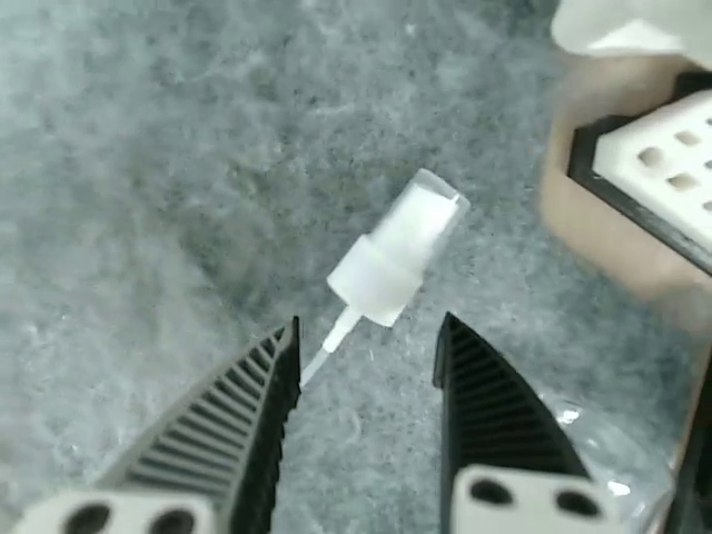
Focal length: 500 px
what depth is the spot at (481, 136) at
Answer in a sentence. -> From the lens, the spot at (481, 136) is about 0.14 m away.
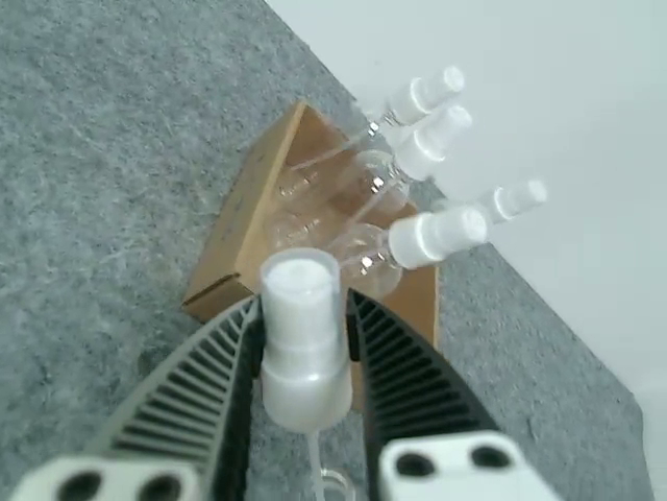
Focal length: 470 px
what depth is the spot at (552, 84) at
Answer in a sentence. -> From the lens, the spot at (552, 84) is about 0.47 m away.
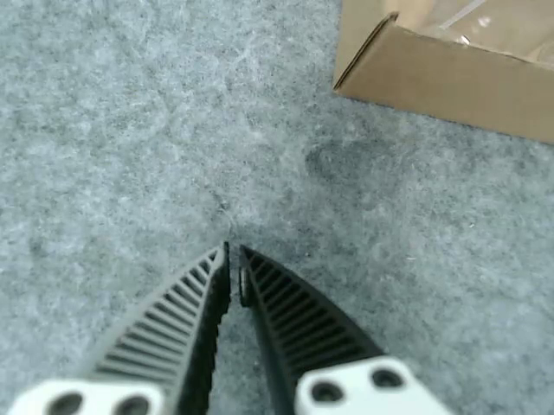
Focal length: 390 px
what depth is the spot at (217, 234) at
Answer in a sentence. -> From the lens, the spot at (217, 234) is about 0.15 m away.
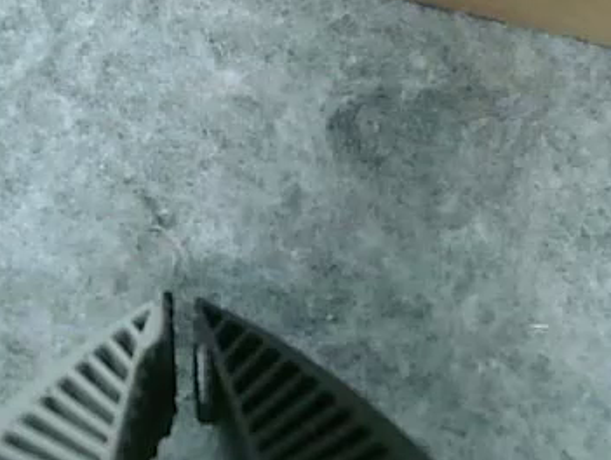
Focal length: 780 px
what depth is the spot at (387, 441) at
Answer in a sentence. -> From the lens, the spot at (387, 441) is about 0.10 m away.
